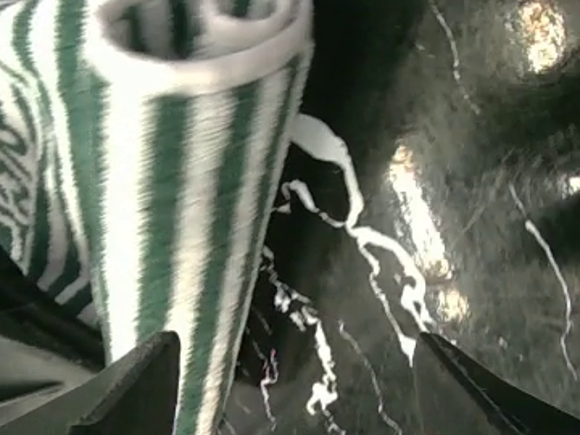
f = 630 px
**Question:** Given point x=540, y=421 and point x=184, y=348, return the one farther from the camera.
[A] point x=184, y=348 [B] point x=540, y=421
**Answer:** [A]

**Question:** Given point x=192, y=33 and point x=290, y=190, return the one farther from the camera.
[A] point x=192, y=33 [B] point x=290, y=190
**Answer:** [B]

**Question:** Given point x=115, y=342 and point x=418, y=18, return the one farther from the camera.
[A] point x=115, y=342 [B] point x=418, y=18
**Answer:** [A]

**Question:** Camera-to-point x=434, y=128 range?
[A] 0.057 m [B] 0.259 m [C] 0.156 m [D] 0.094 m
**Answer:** [C]

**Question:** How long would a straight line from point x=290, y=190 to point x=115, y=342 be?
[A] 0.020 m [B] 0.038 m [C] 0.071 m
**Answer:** [C]

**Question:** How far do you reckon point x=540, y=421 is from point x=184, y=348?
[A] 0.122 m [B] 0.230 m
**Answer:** [A]

